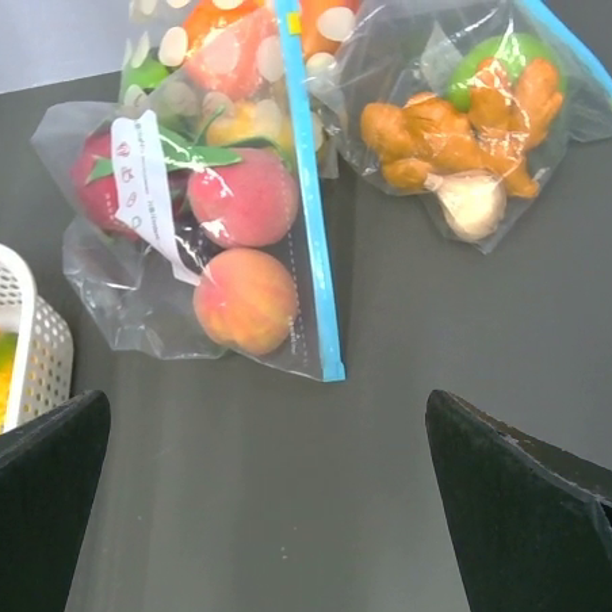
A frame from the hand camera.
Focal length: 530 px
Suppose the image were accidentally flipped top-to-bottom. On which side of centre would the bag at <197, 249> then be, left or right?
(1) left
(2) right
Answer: 1
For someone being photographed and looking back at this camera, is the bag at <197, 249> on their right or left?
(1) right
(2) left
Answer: 1
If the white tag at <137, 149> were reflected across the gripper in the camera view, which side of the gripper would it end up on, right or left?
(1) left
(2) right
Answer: 2
